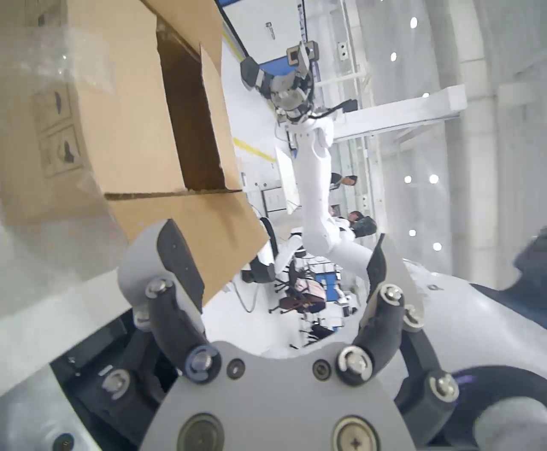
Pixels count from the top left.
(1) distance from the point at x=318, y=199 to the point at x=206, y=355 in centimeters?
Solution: 54.0
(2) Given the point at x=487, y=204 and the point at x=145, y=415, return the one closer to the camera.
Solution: point at x=145, y=415
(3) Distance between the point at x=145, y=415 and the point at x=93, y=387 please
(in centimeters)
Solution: 83.7
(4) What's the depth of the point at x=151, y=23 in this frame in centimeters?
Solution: 21.6
